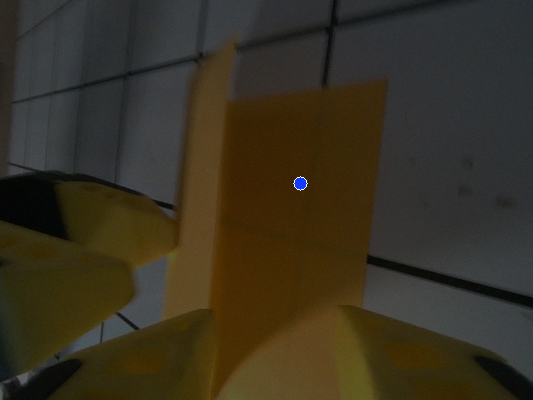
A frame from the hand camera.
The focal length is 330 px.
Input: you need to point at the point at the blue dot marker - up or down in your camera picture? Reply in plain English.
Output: In the picture, up.
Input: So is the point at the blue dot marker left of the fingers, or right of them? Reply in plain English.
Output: From what I can see, right.
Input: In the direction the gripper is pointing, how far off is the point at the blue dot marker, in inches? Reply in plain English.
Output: Estimated 3.0 inches.
